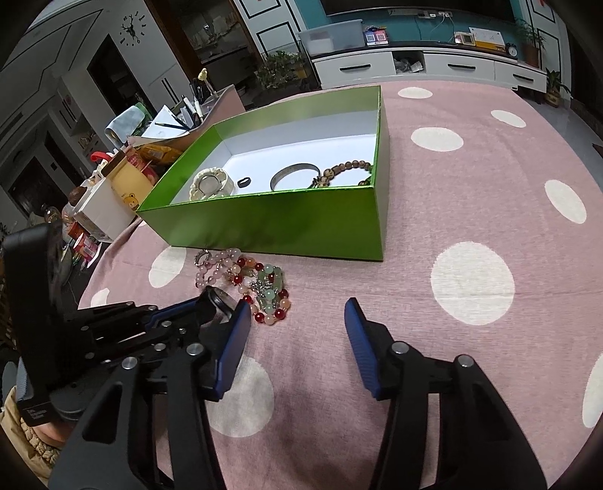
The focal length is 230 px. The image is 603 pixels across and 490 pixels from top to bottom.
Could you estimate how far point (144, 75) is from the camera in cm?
180.1

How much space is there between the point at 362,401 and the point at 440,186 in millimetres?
200

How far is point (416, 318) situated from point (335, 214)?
89mm

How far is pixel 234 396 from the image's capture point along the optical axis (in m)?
0.142

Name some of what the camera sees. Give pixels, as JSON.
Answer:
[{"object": "brown bead bracelet", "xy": [339, 169]}, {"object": "silver bangle", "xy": [294, 173]}, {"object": "small dark ring", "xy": [244, 182]}, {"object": "cream bracelet", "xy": [209, 185]}]

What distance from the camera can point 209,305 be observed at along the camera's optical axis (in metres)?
0.173

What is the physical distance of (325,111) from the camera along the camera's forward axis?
27.3cm

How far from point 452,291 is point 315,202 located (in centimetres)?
11.5

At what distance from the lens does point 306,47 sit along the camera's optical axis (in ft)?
4.124

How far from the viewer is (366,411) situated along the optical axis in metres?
0.111

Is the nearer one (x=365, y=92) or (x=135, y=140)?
(x=365, y=92)

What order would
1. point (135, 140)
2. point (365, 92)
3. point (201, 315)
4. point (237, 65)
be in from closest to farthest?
point (201, 315) → point (365, 92) → point (135, 140) → point (237, 65)

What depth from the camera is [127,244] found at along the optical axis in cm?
35.5

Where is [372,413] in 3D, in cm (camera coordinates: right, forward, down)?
(4.5, 10.9, 10.3)

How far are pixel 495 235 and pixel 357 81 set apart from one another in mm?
1762

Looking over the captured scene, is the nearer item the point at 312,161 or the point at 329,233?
the point at 329,233

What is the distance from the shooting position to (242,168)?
341 mm

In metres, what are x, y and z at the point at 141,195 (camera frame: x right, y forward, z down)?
(-0.308, 0.375, -0.097)
